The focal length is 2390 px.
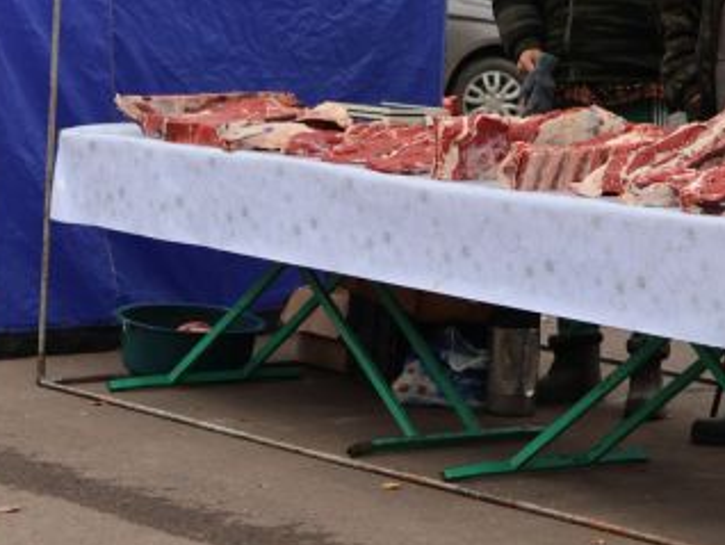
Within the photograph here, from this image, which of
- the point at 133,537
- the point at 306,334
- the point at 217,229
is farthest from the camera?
the point at 306,334

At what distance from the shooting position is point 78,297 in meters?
9.61

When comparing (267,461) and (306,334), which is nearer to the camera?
(267,461)

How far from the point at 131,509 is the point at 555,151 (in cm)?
161

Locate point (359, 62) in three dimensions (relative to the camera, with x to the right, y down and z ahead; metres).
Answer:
(-0.01, -0.92, 10.44)

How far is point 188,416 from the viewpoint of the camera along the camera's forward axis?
844 centimetres

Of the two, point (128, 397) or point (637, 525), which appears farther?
point (128, 397)

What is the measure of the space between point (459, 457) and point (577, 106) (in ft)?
4.46

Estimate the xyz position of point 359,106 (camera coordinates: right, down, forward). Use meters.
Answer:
(-0.01, -0.69, 9.93)

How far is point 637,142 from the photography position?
7010mm

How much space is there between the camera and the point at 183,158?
8100 millimetres

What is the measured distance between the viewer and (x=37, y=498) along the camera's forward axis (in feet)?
23.2

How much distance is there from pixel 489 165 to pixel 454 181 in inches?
4.9

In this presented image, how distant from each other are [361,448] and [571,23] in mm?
1692

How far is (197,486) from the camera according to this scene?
24.0ft

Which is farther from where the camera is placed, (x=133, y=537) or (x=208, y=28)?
(x=208, y=28)

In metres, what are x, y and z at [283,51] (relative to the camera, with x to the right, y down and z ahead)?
(-0.34, -0.94, 10.18)

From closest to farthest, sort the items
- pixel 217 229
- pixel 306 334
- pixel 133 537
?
1. pixel 133 537
2. pixel 217 229
3. pixel 306 334

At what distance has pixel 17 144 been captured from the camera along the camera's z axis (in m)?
9.41

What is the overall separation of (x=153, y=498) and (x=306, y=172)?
119 cm

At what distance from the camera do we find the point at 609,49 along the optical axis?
8322 millimetres

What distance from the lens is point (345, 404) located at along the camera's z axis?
8811mm

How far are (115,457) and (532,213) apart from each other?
5.67ft
